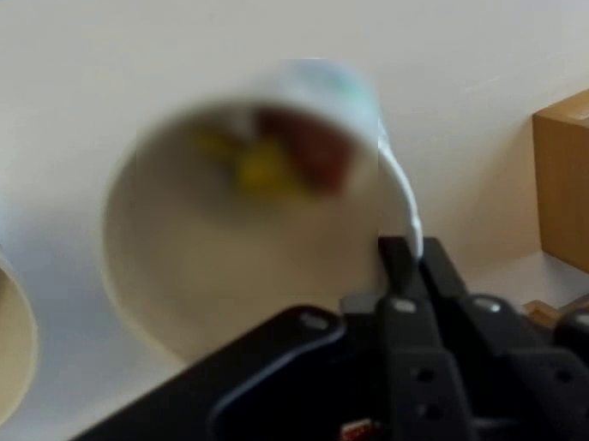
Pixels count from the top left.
Operator: Check whether the spot at pixel x=67, y=208 lies at a greater depth than the cup near x=201, y=271.
[a] No
[b] Yes
Robot: [b]
Operator: How far back from the lens is the spot at pixel x=275, y=260?
[a] 20.4 cm
[b] 13.0 cm
Robot: [a]
Operator: Ranking the spot at pixel x=516, y=162 and the spot at pixel x=390, y=333 by distance from the camera, which comes out farther?
[a] the spot at pixel x=516, y=162
[b] the spot at pixel x=390, y=333
Robot: [a]
Operator: For the spot at pixel x=213, y=435 and the spot at pixel x=512, y=316, whose distance to the camera is larger?
[a] the spot at pixel x=213, y=435
[b] the spot at pixel x=512, y=316
Robot: [b]
Operator: does the spot at pixel x=129, y=360 exceed 20 cm in distance from the camera
[a] Yes
[b] No
Robot: [a]
Operator: In three-dimensional space, how far apart are the cup near x=201, y=271 and the spot at pixel x=129, y=360?
[a] 29.1 cm
[b] 7.2 cm
[c] 18.3 cm
[d] 11.5 cm
Robot: [c]
